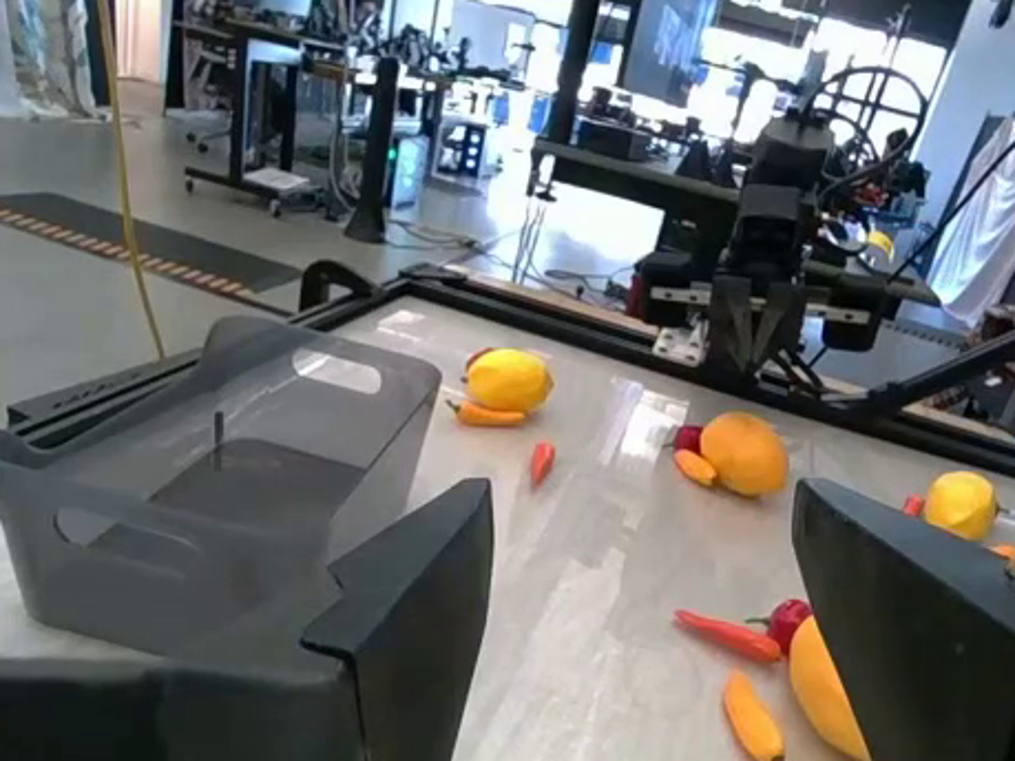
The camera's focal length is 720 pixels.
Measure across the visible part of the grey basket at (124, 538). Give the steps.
Actual span ≈ 21.9 cm
Opposite edges: (14, 572), (436, 372)
Span in the image = √((436 − 14)² + (572 − 372)²) = 467 px
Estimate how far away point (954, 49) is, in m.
4.368
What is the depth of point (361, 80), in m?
4.083
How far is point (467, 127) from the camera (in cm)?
454.1
